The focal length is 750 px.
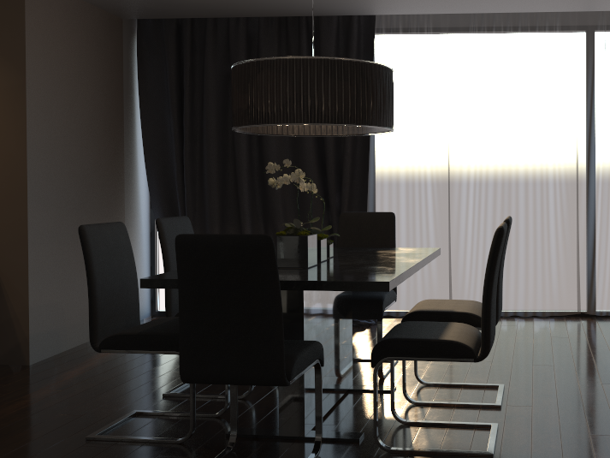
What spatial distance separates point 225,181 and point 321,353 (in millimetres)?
3494

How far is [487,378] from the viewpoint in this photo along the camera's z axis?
4345mm

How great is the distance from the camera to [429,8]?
18.6 feet

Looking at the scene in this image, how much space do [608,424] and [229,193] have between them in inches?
155

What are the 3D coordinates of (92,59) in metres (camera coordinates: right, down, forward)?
(-1.56, -1.27, 5.94)

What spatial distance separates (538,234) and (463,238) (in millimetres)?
647

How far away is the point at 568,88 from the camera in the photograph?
6082mm

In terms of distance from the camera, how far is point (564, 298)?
243 inches

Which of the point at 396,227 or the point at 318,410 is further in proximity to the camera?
the point at 396,227

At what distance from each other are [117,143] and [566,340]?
12.6 ft

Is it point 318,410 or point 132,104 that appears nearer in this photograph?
point 318,410

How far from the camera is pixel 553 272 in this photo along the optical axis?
6.20 metres

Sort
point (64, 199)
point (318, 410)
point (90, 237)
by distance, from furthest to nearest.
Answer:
point (64, 199) > point (90, 237) > point (318, 410)

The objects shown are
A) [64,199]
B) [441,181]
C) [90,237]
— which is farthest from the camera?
[441,181]

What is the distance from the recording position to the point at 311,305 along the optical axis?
3.55m

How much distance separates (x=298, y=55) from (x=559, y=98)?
2.24 metres

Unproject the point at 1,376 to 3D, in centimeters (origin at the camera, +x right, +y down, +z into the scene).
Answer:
(-180, 88, 496)

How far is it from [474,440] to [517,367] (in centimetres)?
137

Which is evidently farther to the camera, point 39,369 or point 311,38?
point 311,38

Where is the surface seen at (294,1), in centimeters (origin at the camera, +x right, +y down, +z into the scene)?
(-7, -168, 558)

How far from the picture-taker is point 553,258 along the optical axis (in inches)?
243

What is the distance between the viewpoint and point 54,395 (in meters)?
4.44

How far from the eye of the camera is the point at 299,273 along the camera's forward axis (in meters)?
3.30
